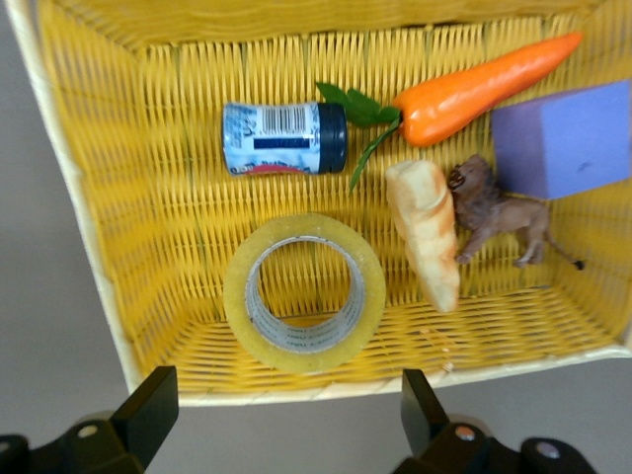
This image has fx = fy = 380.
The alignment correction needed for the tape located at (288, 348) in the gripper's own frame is 0.9 cm to the left and 2.9 cm down.
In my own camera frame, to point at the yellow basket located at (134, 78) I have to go up.
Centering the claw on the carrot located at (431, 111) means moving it 8.7 cm to the right and 13.4 cm up.
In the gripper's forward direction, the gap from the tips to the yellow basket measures 11.3 cm.
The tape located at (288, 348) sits 10.6 cm from the gripper's fingertips.
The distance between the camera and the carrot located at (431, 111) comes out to 25.5 cm.
